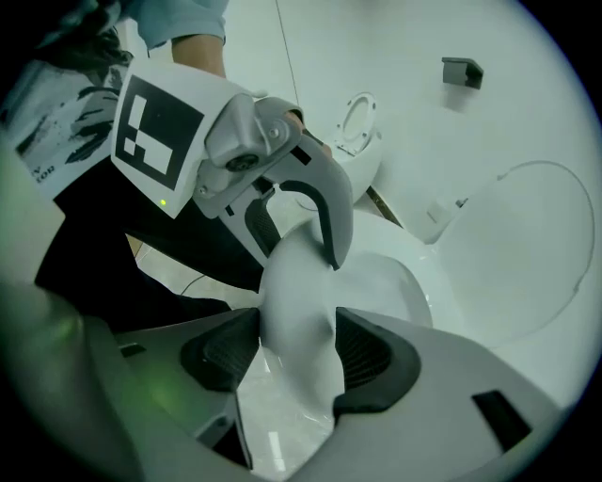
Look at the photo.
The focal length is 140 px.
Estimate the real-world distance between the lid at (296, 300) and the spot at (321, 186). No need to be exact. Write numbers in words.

seventy-eight millimetres

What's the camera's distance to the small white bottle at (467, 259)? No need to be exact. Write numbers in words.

no small white bottle in this image

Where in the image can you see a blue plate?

not visible

